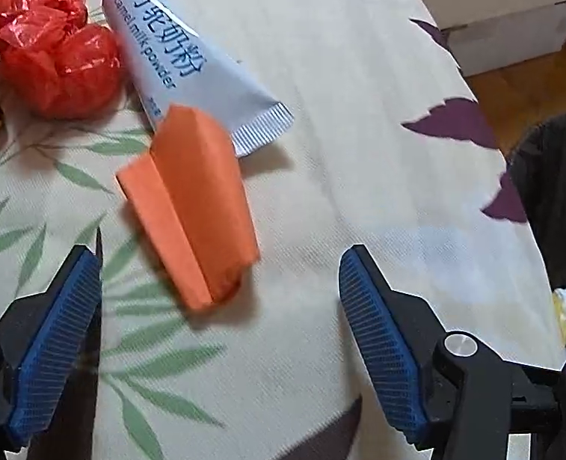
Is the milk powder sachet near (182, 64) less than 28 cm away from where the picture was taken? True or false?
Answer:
true
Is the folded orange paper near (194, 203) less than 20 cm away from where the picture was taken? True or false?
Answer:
true
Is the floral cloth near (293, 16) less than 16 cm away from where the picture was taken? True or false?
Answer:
false
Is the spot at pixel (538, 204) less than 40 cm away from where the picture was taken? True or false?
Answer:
true
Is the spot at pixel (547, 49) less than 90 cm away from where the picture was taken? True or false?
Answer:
false
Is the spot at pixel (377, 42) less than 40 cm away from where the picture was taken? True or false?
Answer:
true
